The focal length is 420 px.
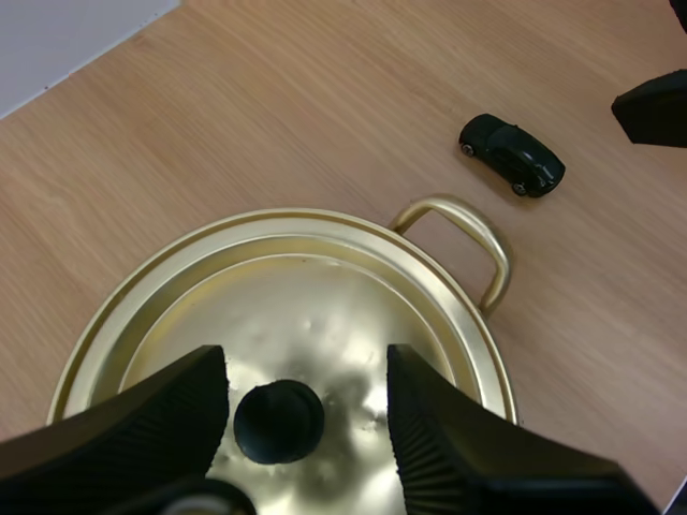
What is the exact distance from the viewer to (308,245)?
7.05 inches

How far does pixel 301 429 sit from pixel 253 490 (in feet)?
0.110

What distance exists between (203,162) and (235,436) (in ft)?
0.652

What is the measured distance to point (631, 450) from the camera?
0.217 metres

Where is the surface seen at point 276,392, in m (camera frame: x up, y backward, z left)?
(-0.042, -0.130, 0.023)

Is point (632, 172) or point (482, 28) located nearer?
point (632, 172)

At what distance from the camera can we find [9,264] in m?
0.251

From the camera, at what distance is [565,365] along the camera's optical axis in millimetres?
231

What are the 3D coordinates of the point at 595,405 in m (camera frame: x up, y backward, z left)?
(-0.081, -0.224, -0.132)

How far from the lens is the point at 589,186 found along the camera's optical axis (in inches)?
10.59

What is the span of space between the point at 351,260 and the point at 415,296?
1.23 inches

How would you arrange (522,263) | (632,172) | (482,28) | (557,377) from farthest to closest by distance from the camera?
(482,28), (632,172), (522,263), (557,377)

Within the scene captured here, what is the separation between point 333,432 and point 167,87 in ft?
0.877

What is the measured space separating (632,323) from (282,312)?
203 millimetres

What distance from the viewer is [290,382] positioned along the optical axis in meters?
0.137

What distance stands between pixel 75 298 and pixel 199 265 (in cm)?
12.4

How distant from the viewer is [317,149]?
0.278 meters

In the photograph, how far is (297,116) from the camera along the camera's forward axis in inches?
11.33

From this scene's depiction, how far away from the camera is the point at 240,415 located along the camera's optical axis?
0.419ft

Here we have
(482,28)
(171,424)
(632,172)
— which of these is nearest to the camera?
(171,424)

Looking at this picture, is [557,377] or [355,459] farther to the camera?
[557,377]

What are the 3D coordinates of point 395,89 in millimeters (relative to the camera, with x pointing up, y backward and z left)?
(119, -295, -31)

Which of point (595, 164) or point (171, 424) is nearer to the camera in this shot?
point (171, 424)
